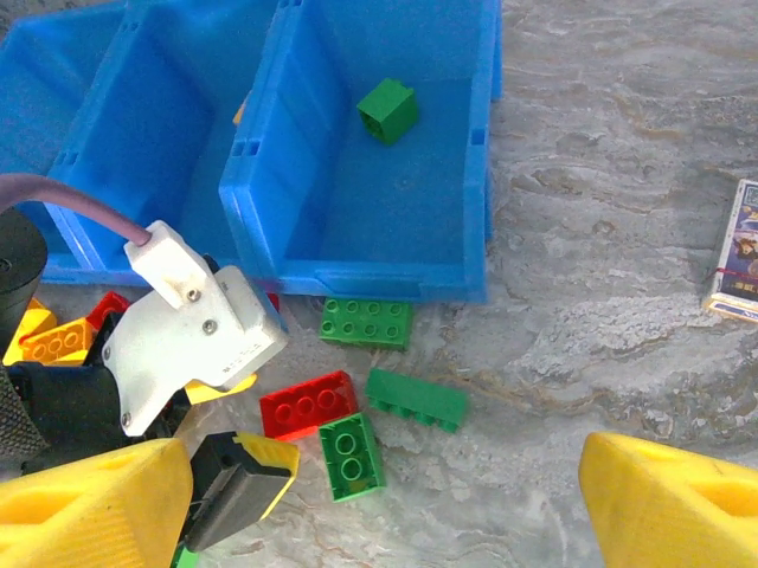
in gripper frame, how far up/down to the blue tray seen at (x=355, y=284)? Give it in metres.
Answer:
down: 0.063 m
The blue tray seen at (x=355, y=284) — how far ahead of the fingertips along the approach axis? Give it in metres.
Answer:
0.217 m
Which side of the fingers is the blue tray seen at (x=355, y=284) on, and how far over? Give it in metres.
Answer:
left: 0.017 m
